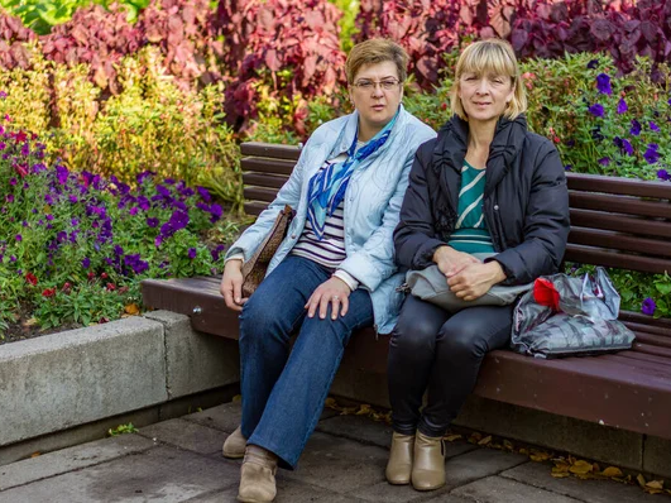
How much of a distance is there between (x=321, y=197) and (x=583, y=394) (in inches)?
47.9

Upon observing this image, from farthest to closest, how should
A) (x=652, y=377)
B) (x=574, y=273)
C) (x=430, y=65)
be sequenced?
(x=430, y=65), (x=574, y=273), (x=652, y=377)

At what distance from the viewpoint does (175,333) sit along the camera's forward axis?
15.0 ft

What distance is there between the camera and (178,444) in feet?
14.1

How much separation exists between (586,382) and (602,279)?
1.48ft

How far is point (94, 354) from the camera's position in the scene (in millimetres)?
4261

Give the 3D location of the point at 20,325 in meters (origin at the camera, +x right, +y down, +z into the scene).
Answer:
(-1.27, 0.30, 4.53)

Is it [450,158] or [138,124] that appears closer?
[450,158]

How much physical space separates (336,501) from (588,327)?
0.99m

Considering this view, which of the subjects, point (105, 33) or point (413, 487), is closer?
point (413, 487)

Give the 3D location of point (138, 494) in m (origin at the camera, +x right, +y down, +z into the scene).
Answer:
(-0.66, 0.81, 3.77)

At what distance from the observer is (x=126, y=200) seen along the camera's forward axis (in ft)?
17.9

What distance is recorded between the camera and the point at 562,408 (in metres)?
3.51

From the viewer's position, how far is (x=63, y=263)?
4893 mm

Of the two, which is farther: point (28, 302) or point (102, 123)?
point (102, 123)

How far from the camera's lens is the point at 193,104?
6484 mm

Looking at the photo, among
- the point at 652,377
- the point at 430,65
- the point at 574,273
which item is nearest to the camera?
the point at 652,377

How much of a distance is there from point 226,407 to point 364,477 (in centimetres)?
101

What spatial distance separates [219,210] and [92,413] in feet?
5.09

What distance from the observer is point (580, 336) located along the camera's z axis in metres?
3.58

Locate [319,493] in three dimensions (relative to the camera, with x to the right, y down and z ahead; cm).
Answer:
(-5, 81, 376)

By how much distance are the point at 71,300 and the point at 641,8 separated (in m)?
3.03

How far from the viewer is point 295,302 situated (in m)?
3.96
